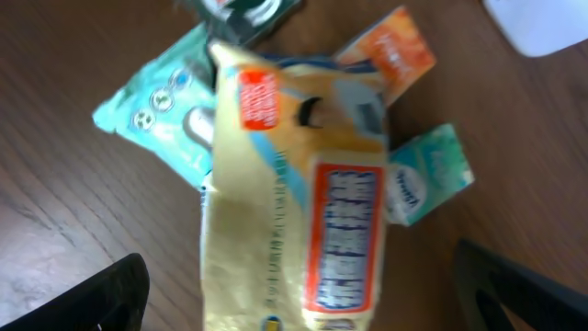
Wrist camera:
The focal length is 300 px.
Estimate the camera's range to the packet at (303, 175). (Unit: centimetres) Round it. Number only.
15
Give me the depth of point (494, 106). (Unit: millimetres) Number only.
282
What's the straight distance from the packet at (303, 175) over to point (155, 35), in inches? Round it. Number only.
5
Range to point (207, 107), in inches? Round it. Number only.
7
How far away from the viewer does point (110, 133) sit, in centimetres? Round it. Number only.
19
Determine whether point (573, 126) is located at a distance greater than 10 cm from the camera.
Yes
